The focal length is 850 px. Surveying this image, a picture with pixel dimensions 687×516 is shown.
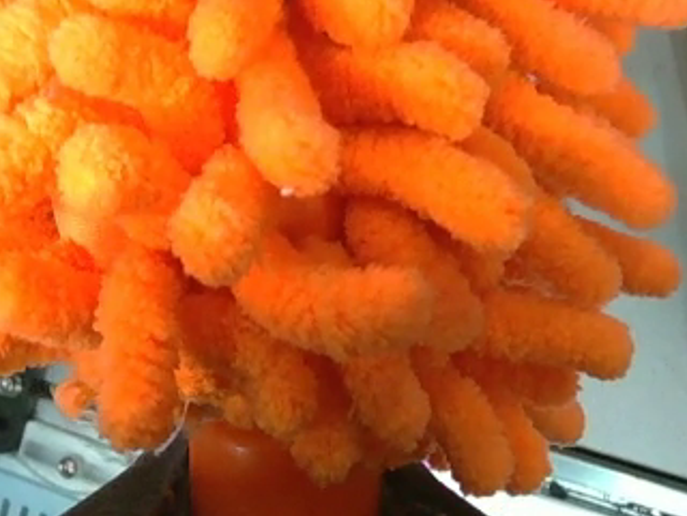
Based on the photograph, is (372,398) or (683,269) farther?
(683,269)

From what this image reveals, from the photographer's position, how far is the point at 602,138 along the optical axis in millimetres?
101

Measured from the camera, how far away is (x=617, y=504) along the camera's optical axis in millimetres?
338

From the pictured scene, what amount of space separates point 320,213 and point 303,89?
0.048 ft

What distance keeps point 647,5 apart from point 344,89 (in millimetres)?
40

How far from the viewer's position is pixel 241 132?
0.270ft

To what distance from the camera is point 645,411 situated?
1.115 ft

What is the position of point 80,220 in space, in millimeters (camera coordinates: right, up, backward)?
(-27, 4, -86)

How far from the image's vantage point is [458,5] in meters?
0.097

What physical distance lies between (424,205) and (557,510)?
28.7cm

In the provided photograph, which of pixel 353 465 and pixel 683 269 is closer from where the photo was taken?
pixel 353 465

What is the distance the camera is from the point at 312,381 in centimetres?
9.2

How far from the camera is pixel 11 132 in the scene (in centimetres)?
8.5

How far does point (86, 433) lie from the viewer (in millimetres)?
396

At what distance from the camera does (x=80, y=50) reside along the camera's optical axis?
81mm

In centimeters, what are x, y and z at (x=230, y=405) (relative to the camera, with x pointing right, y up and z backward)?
(-1.2, -1.6, -9.2)

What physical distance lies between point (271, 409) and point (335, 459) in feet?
0.035

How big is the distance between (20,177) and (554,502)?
30.4 centimetres

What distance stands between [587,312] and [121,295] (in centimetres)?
5.7

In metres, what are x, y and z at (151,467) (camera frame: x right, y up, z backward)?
(-0.027, -0.029, -0.115)

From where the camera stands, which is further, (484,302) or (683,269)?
(683,269)
